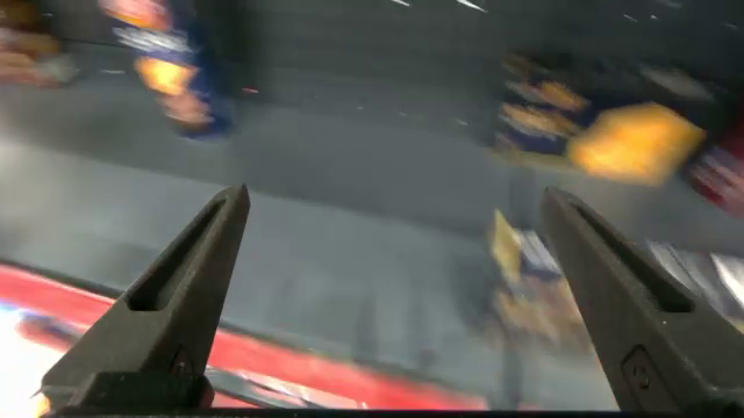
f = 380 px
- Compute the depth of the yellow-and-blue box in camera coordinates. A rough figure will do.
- 0.37 m
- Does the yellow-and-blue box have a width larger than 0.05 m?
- Yes
